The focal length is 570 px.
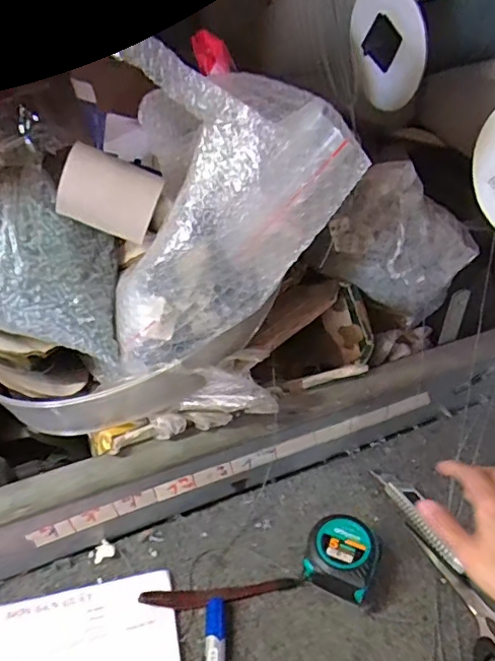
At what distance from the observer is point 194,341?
482mm

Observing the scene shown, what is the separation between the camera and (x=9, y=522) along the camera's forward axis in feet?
1.542

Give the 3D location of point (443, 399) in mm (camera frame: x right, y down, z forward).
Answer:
(239, 84, 677)

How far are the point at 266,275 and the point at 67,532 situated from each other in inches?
11.20

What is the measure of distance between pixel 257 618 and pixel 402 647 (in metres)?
0.124

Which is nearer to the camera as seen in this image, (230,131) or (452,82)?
(230,131)

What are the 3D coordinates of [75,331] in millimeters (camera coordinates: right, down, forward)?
(-141, 1, 475)

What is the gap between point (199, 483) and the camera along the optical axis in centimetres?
54.9

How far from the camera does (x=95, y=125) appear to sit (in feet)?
1.779

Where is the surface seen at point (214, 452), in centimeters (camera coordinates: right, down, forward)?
(-3.1, 11.5, 53.0)

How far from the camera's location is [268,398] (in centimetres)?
50.8

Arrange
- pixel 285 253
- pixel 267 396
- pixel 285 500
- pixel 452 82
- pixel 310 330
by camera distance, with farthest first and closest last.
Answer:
pixel 452 82 → pixel 310 330 → pixel 285 500 → pixel 267 396 → pixel 285 253

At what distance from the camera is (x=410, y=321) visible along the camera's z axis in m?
0.647

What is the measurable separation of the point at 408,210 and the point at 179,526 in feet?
1.264

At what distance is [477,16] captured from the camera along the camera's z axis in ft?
2.471

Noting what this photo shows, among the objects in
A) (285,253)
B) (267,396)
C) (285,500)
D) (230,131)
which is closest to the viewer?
(230,131)

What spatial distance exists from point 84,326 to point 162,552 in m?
0.226

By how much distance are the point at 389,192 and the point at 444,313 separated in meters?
0.180

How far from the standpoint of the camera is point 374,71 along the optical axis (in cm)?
70.6

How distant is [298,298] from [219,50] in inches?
10.17

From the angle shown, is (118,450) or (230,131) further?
(118,450)

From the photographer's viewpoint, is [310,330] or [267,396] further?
[310,330]

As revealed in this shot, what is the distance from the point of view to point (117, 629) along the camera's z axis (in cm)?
47.5
